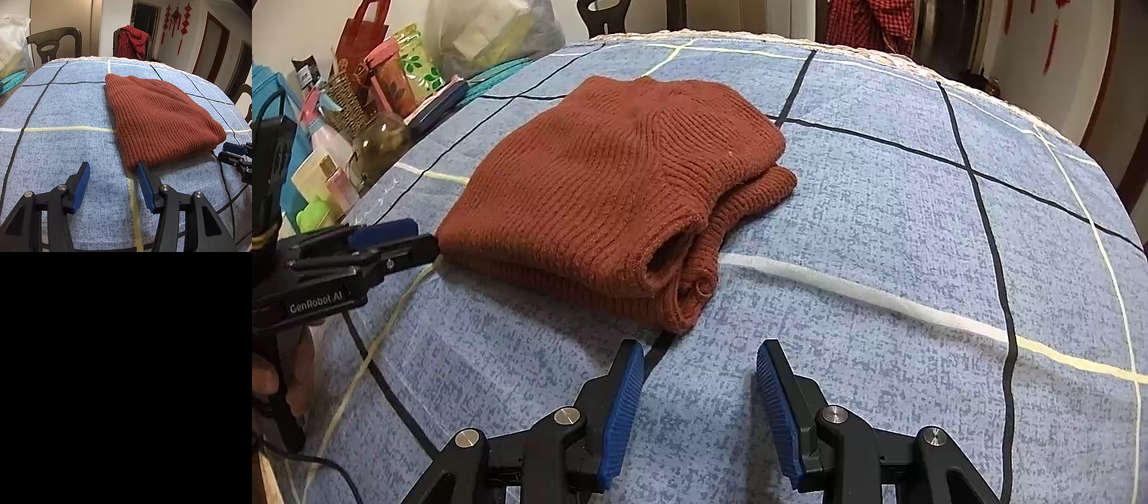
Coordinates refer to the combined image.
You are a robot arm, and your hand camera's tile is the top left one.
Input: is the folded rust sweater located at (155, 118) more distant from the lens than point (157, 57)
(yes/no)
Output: No
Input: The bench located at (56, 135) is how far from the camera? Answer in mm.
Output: 147 mm
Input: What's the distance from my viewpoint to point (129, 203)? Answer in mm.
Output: 104 mm
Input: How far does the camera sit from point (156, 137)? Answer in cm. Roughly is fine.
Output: 14 cm
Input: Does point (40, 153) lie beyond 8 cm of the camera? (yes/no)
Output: Yes
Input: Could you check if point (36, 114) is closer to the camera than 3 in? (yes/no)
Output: No
